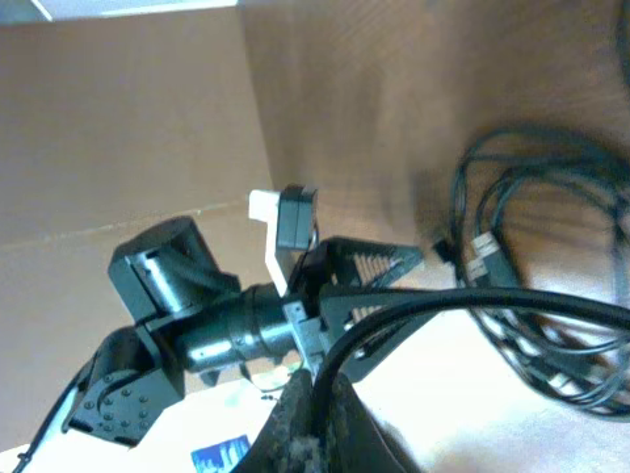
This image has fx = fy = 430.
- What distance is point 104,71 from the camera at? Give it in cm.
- 84.2 cm.
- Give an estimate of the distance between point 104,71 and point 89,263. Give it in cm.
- 38.1 cm.
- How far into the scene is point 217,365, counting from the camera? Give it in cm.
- 33.4 cm.
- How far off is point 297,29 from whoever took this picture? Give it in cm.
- 54.8 cm.
